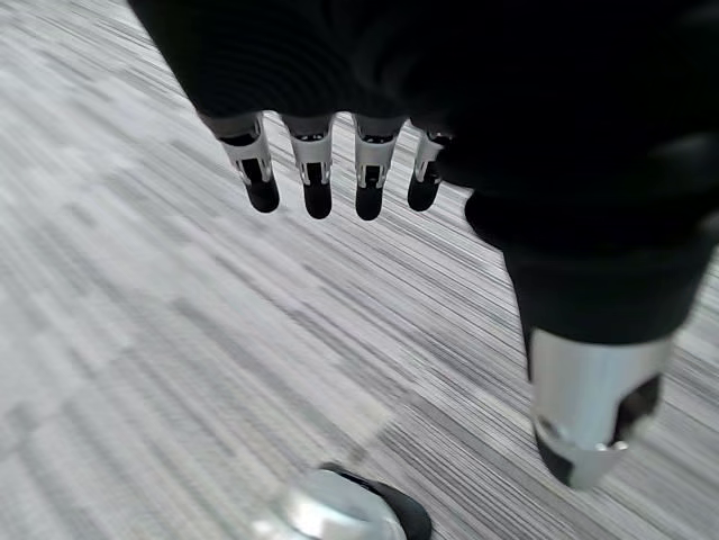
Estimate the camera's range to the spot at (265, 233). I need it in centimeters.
The camera is 76.5 centimeters from the spot at (265, 233).
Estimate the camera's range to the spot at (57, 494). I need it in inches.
That's 21.4 inches.
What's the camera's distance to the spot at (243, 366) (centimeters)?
It's roughly 62.5 centimeters from the lens.
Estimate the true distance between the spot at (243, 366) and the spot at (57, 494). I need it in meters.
That's roughly 0.330 meters.
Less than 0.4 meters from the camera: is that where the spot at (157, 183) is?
nope
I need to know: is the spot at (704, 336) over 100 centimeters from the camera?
nope
